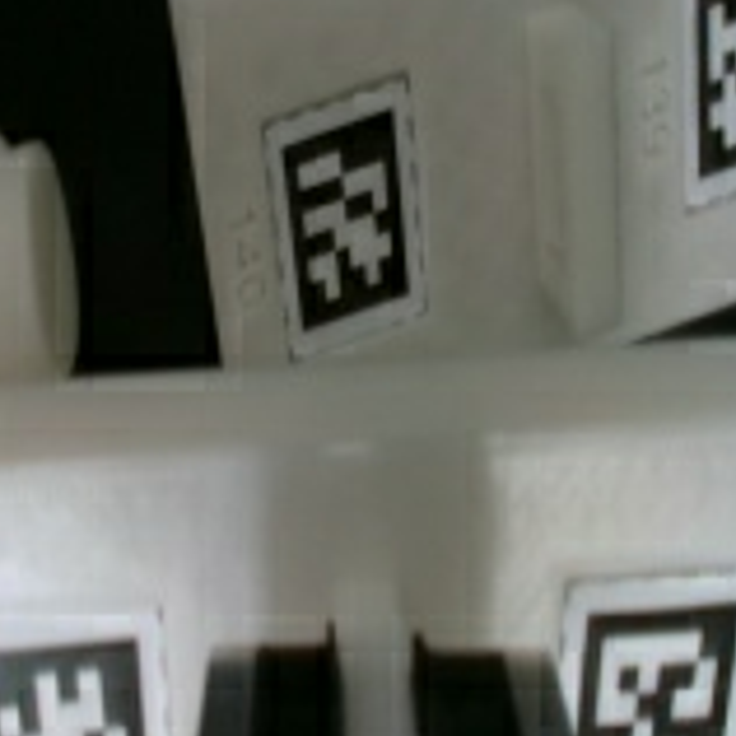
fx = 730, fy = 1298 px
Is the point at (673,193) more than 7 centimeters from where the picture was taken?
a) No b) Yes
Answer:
b
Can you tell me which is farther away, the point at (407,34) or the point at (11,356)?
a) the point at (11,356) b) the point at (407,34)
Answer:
b
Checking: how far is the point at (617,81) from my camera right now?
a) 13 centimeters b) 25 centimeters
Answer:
a
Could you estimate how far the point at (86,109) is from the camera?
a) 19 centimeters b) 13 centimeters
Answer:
b
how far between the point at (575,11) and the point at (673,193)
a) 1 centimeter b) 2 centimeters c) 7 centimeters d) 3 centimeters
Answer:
d
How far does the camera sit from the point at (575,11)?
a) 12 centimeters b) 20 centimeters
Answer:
a
